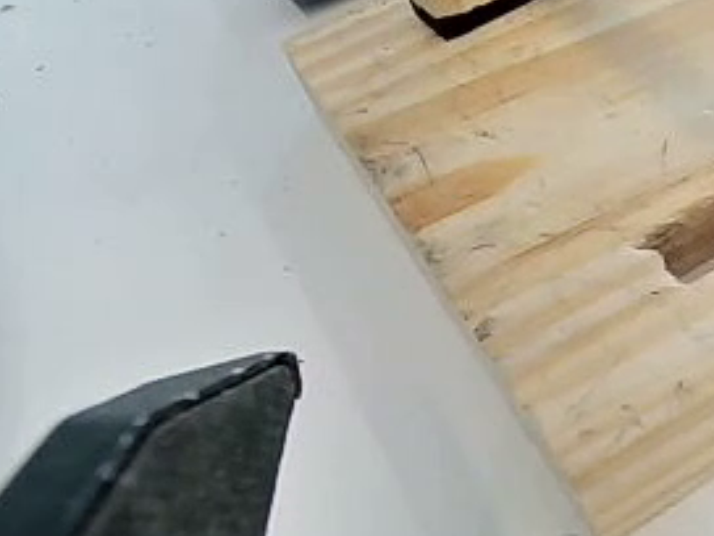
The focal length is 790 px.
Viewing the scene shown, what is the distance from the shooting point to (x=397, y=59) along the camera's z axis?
19.2 centimetres

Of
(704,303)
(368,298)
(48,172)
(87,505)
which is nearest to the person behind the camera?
(87,505)

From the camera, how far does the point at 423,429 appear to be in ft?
0.501

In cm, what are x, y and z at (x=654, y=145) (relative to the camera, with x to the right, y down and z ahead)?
(5.7, -2.4, 14.8)

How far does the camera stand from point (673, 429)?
117mm

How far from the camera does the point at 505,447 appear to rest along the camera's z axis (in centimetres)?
14.4

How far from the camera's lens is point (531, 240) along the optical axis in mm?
144

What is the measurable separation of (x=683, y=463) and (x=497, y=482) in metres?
0.035

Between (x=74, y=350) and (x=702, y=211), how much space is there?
5.65 inches

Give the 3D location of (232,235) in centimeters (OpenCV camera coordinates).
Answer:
(-2.9, -0.8, 20.8)

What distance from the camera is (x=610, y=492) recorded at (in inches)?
4.72

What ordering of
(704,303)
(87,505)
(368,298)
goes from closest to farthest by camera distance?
1. (87,505)
2. (704,303)
3. (368,298)

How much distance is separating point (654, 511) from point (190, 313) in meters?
0.116

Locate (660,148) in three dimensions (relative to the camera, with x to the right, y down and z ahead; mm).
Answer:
(57, -23, 147)

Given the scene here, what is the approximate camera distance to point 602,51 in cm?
17.0

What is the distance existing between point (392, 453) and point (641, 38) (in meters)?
0.102

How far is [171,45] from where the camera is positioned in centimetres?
27.2

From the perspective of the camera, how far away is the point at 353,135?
0.589 ft

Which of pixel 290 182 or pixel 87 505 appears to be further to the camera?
pixel 290 182

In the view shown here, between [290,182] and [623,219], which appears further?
[290,182]

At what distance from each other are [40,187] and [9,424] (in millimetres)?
77

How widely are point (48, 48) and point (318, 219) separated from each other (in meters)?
0.139

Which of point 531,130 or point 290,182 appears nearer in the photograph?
point 531,130
